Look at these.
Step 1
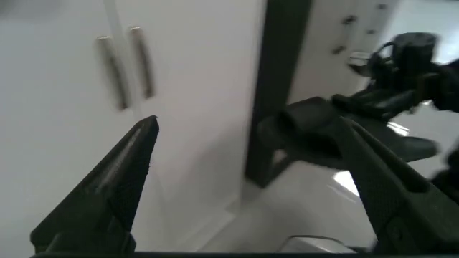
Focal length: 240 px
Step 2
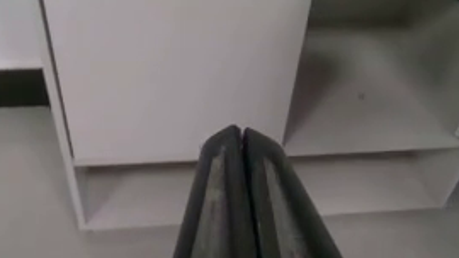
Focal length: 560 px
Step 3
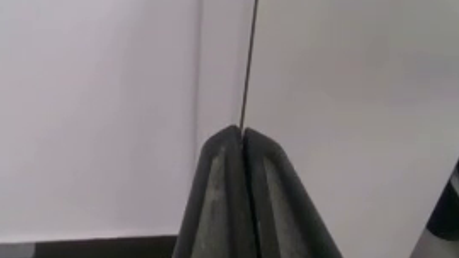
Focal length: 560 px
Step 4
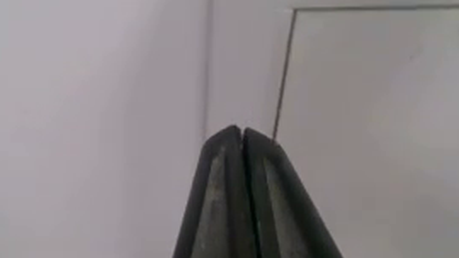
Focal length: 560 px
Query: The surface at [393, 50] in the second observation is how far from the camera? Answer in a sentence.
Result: The image puts the surface at [393, 50] in the second observation at a depth of 0.763 meters.
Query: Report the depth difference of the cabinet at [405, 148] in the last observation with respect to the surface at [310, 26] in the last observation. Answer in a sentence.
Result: The distance from the camera to the cabinet at [405, 148] in the last observation exceeds that to the surface at [310, 26] in the last observation by 0.086 meters.
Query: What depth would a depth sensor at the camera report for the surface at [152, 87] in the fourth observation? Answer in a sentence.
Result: From the lens, the surface at [152, 87] in the fourth observation is about 0.631 meters away.
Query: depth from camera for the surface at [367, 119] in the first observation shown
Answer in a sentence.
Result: Seen from the camera, the surface at [367, 119] in the first observation shown lies at a depth of 0.351 meters.
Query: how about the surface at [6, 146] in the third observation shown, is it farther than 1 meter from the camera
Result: no
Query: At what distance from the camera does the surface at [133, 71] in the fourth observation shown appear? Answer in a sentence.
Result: The surface at [133, 71] in the fourth observation shown lies at roughly 0.615 meters from the camera.
